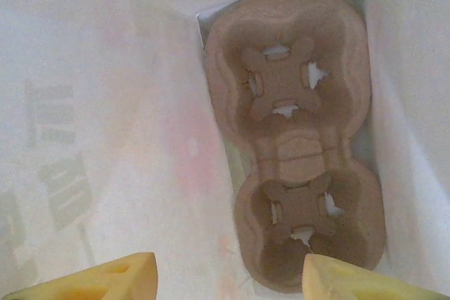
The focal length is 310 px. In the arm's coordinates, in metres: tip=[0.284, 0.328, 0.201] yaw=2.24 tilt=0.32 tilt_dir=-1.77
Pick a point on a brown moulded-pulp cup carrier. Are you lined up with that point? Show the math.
Brown moulded-pulp cup carrier: at (299, 173)
Going straight down, the gripper lands at: (268, 163)
Offset right in the image ≈ 0.021 m
Offset up in the image ≈ -0.007 m
Image right, in the arm's axes = (cos(yaw), sin(yaw)) = (cos(2.24), sin(2.24)) = (-0.620, 0.784)
Image up, in the arm's axes = (-sin(yaw), cos(yaw)) = (-0.784, -0.620)
Move = offset right × image right + offset up × image up = 0.021 × (-0.620, 0.784) + (-0.007) × (-0.784, -0.620) = (-0.008, 0.021) m
Target = tip + move = (0.284, 0.328) + (-0.008, 0.021) = (0.276, 0.349) m
Distance to move = √((-0.008)² + 0.021²) = 0.022 m
Lined up (within 0.02 m)? 0.022 ≥ 0.02, so no
